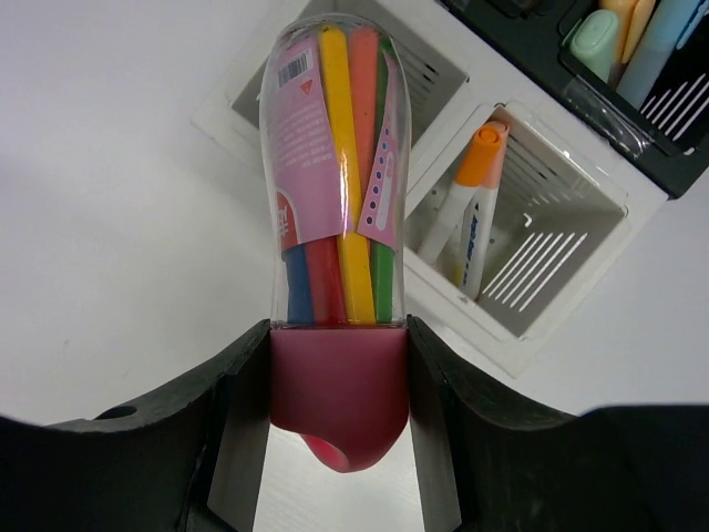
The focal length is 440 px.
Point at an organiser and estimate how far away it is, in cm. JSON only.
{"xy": [527, 32], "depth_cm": 18.8}
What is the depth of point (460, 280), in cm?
27.0
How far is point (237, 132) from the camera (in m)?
0.193
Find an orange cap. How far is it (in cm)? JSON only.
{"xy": [485, 143], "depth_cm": 18.9}
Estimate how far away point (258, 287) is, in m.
0.328
